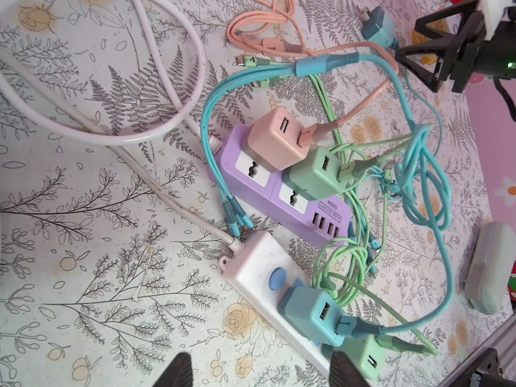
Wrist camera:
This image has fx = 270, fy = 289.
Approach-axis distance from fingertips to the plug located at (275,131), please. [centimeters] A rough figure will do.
About 14 cm.
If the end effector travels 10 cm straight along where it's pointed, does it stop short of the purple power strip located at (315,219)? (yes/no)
yes
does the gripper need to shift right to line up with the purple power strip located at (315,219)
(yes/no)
yes
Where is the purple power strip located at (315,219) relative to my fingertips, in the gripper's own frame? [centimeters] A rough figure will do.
Go 6 cm right, 4 cm down and 18 cm forward.
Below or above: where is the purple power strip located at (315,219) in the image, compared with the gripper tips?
The purple power strip located at (315,219) appears above the gripper tips in the image.
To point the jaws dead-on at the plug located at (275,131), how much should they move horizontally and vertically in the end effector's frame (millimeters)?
To center the plug located at (275,131) on the tool axis, the gripper moves 12 mm right and 48 mm up.
